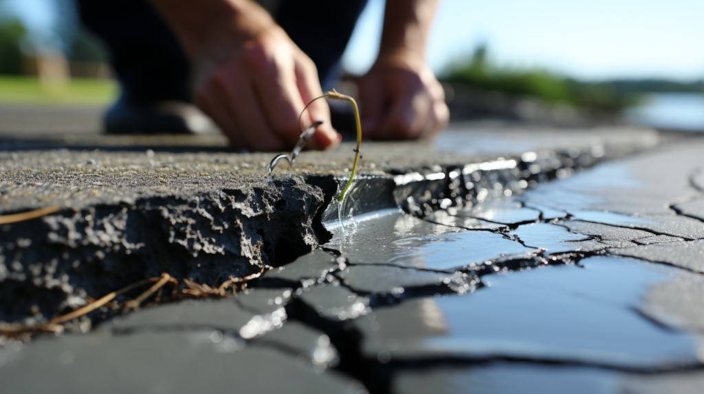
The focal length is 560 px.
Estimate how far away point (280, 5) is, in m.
0.91
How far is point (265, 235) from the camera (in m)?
0.32
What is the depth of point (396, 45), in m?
0.65
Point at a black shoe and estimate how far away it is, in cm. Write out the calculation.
Location: (157, 119)
Edge pixels: (105, 118), (212, 121)
Span in pixels = √((212 − 105)² + (121 − 118)²) = 107 px
Real span ≈ 14.6 cm
Depth = focal length × real span / span in pixels = 560 × 14.6 / 107 = 76.4 cm
